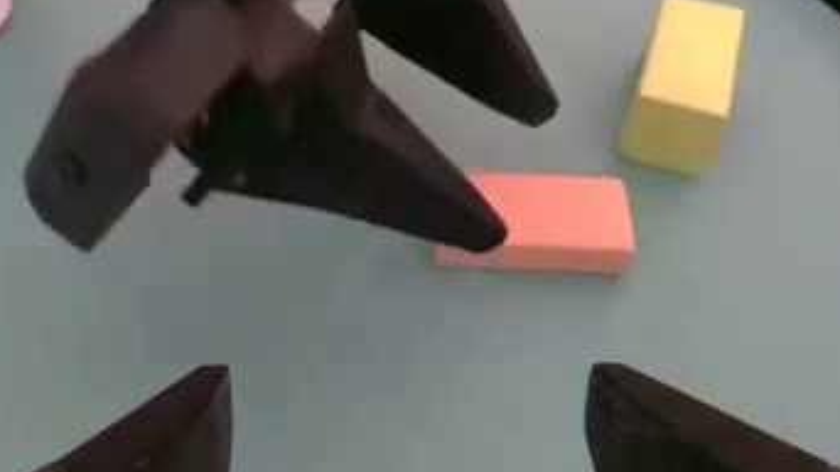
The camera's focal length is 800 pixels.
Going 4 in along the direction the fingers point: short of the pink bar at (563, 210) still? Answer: yes
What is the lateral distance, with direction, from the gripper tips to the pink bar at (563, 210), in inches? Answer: It's 2.5 in to the right.
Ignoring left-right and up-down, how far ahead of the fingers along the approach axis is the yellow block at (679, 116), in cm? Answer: The yellow block at (679, 116): 16.9 cm.
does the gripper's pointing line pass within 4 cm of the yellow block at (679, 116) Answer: no
